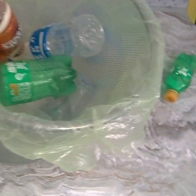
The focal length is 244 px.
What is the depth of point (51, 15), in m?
0.41
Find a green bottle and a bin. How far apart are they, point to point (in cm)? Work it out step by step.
Green bottle: at (27, 79), depth ~ 32.1 cm
Bin: at (134, 28), depth ~ 31.7 cm
Difference across the image ~ 15.6 cm
Depth difference = 32.1 - 31.7 = 0.4 cm
Distance = sqrt(difference across the image**2 + depth difference**2) = sqrt(15.6**2 + 0.4**2) = 15.6 cm
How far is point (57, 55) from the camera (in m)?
0.39
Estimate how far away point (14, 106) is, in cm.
35.7
